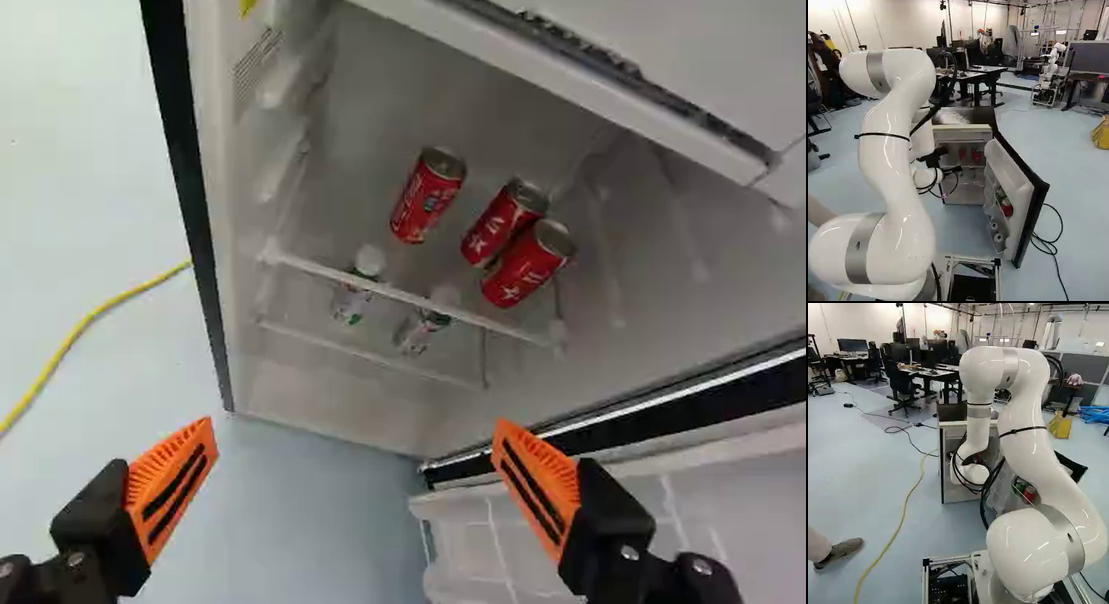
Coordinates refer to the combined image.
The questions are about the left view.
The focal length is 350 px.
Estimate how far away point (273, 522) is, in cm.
62.2
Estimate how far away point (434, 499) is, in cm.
58.5
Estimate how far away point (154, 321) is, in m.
0.720
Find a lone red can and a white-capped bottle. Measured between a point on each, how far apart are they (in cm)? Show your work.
Lone red can: pixel (430, 195), depth ≈ 39.2 cm
White-capped bottle: pixel (352, 304), depth ≈ 54.3 cm
Difference in the image plane ≈ 13.5 cm
Depth difference = 54.3 − 39.2 = 15.1 cm
Distance = √(difference in the image plane² + depth difference²) = √(13.5² + 15.1²) = 20.3 cm
